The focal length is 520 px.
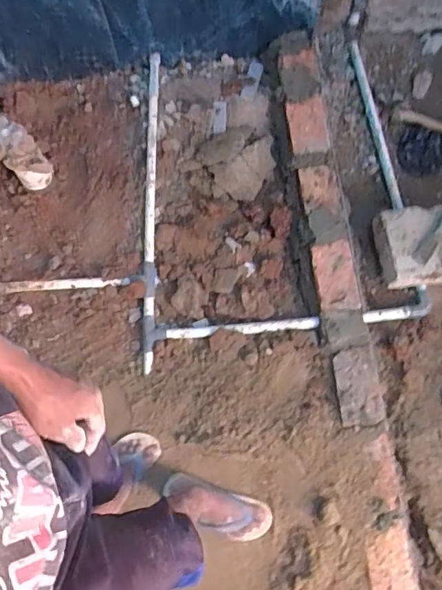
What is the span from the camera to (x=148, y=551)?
0.64m

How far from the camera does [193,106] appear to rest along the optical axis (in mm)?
1604

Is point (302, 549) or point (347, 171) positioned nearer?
point (302, 549)

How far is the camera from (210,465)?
1257 mm

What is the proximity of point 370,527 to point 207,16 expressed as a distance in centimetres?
143.0

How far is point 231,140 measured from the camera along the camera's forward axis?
1585 millimetres

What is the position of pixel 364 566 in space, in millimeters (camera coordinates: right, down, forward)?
(332, 630, 1198)

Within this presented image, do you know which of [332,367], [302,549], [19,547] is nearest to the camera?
[19,547]

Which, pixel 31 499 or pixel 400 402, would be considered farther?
pixel 400 402

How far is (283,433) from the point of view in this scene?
1274 millimetres

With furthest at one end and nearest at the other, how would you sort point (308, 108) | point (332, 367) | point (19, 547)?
point (308, 108) → point (332, 367) → point (19, 547)

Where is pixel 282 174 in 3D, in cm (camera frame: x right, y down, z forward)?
(17.8, -34.9, 151.9)

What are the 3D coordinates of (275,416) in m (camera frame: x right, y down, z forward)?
(0.135, 0.304, 1.295)

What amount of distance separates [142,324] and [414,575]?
0.90 metres

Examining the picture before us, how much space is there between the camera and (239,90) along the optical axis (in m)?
1.63

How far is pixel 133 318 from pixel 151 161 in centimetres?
46.5

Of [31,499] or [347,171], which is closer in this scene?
[31,499]

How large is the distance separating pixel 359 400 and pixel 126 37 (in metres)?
1.21

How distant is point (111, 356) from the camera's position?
138.1cm

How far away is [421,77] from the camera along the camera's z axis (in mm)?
1675

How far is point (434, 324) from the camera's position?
56.34 inches

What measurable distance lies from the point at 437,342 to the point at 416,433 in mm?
256

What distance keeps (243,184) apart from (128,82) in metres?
0.51
